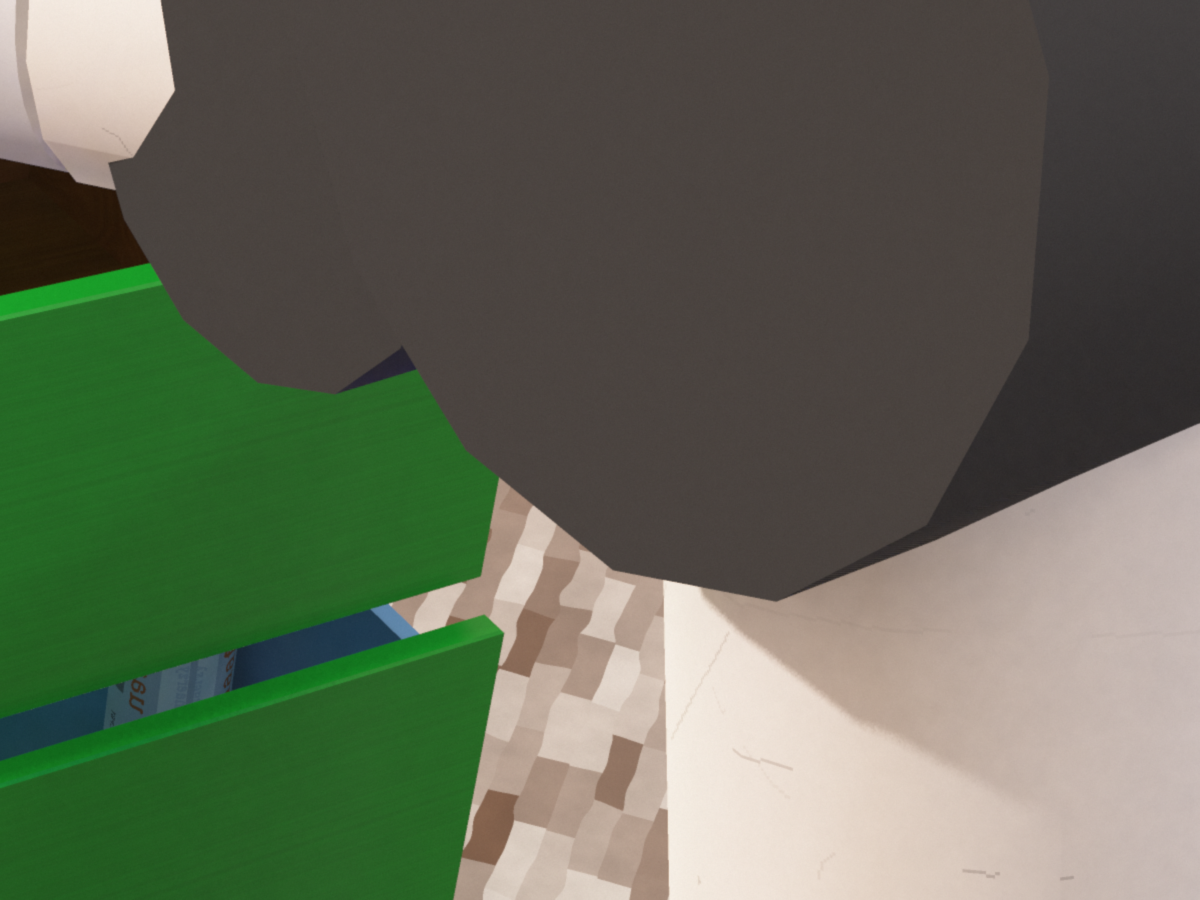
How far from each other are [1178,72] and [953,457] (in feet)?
0.116

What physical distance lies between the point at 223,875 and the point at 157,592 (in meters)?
0.123

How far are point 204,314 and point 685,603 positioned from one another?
273mm

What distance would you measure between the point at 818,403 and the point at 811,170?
0.78 inches

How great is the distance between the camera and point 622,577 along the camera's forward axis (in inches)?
86.87

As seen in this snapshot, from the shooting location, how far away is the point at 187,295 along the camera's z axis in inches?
24.18

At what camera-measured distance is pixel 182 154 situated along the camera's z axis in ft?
1.984

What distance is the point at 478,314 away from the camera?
33.5cm

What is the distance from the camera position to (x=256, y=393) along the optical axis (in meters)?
1.167

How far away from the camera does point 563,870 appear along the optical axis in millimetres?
1965

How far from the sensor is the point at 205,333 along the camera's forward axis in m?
0.613

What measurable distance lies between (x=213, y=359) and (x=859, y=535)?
85.7cm

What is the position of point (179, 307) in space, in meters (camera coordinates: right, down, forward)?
(-0.071, -0.024, 0.617)

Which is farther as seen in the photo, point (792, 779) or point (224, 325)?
point (224, 325)

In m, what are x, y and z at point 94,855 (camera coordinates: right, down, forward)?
(-0.167, 0.134, 1.211)

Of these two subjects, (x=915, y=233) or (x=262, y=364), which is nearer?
(x=915, y=233)

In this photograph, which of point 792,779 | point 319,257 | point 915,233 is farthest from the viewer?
point 319,257

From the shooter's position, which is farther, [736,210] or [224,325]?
[224,325]

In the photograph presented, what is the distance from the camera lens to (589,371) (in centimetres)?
32.5

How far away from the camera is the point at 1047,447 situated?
301 millimetres

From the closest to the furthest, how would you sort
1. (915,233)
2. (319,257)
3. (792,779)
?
(915,233) < (792,779) < (319,257)

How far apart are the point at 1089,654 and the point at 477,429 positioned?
6.0 centimetres

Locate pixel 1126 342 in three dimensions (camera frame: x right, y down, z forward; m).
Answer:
(0.043, -0.009, 0.296)
